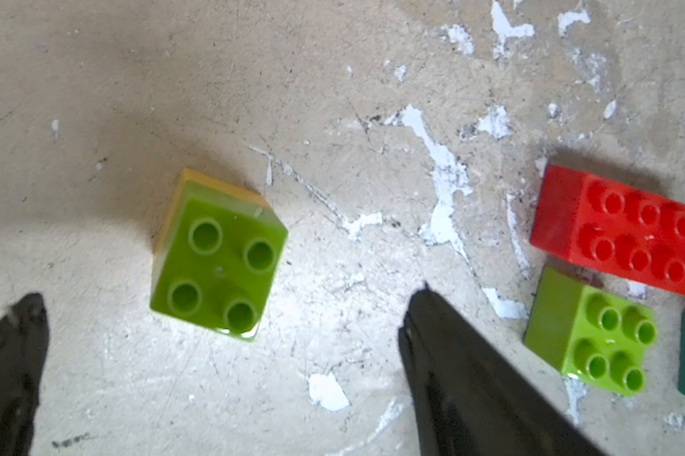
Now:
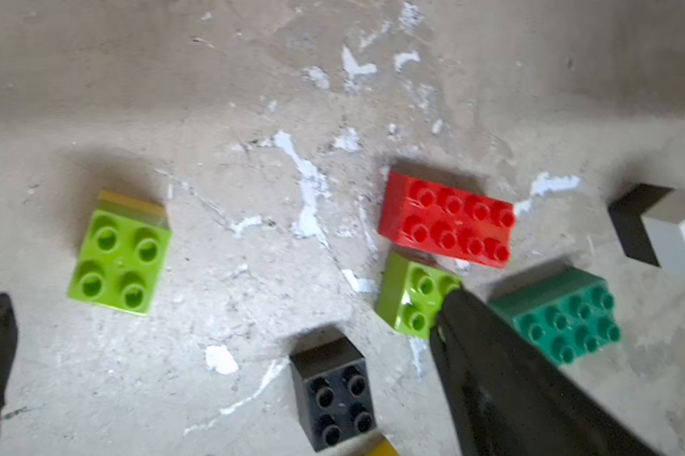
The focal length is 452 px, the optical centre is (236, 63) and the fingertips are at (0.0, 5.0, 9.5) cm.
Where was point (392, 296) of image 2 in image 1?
[557, 329]
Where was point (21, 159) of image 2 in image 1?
[88, 125]
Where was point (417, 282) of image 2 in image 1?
[596, 313]
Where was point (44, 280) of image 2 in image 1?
[112, 278]
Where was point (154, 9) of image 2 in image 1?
out of view
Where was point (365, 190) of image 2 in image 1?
[515, 188]
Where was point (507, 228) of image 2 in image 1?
out of view
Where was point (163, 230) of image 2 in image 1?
[278, 228]
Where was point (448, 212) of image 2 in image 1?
[639, 223]
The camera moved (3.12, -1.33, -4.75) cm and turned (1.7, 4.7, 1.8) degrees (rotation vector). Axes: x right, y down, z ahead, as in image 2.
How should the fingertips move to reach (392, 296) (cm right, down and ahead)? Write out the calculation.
Match in image 1: (557, 329)
Lens distortion: small
With the camera's turn undone = (557, 329) rotated by (-1.7, -4.7, -1.8) degrees = (517, 323)
Shift in x = 517 − 392 = 125 px
Pixels from centre = 517 − 236 = 281 px
Depth = (focal length × move right − pixels from centre × move ahead) ÷ shift = (452 × 3.12 − 281 × (-4.75)) ÷ 125 = (1410.24 − (-1334.75)) ÷ 125 = 2744.99 ÷ 125 = 22.0 cm
Right of the camera ≈ 7.6 cm
Down from the camera ≈ 10.6 cm
Offset = (right, down, depth) − fingertips = (7.6, 10.6, 22.0) − (0.0, 5.0, 9.5) = (7.6, 5.6, 12.5) cm
Between the fingers? no
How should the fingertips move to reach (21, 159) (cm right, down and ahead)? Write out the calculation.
Match in image 1: (88, 125)
Lens distortion: small
With the camera's turn undone = (88, 125) rotated by (-1.7, -4.7, -1.8) degrees = (47, 146)
Shift in x = 47 − 21 = 26 px
Pixels from centre = 47 − 236 = -189 px
Depth = (focal length × move right − pixels from centre × move ahead) ÷ shift = (452 × 3.12 − (-189) × (-4.75)) ÷ 26 = (1410.24 − 897.75) ÷ 26 = 512.49 ÷ 26 = 19.7 cm
Right of the camera ≈ -9.4 cm
Down from the camera ≈ 3.9 cm
Offset = (right, down, depth) − fingertips = (-9.4, 3.9, 19.7) − (0.0, 5.0, 9.5) = (-9.4, -1.1, 10.2) cm
Between the fingers? no
